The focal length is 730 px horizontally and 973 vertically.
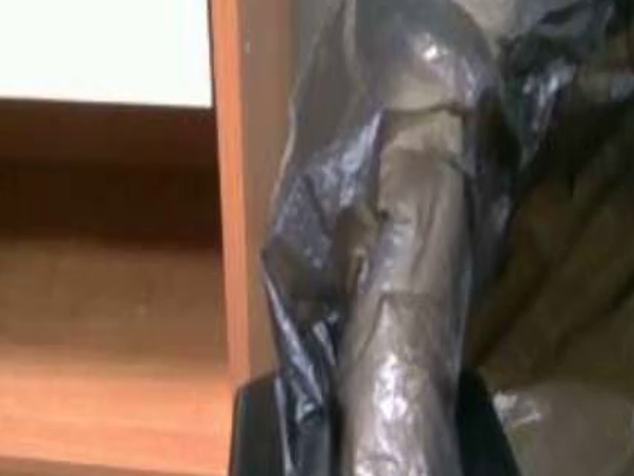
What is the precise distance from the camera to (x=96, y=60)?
12.26 inches

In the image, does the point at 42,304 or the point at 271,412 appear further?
the point at 42,304

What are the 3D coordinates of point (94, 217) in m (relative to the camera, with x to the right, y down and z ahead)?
(-0.197, -0.012, 0.662)

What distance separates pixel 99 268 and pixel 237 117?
33.0 centimetres

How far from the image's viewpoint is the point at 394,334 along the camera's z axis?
115 millimetres

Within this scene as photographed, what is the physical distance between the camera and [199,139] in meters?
0.706

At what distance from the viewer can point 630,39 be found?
153 millimetres

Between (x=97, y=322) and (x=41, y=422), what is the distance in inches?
3.42

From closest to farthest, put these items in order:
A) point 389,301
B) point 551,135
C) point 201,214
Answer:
point 389,301 → point 551,135 → point 201,214

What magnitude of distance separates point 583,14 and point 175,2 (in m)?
0.190

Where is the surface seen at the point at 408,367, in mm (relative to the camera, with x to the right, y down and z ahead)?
(14, 15, 113)

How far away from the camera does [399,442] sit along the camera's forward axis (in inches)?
4.25

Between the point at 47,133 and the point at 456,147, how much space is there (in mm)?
652

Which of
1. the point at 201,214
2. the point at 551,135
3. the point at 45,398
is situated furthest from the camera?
the point at 201,214

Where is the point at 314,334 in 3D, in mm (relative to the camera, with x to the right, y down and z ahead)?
(0, 14, 136)

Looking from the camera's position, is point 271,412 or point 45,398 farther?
point 45,398

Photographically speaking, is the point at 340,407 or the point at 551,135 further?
the point at 551,135

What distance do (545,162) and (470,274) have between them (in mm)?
37

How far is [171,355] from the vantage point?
1.810ft

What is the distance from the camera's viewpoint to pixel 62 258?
2.049 feet

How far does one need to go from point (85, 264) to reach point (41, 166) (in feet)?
0.449

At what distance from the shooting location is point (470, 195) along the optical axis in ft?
0.427

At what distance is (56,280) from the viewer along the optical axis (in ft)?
1.988
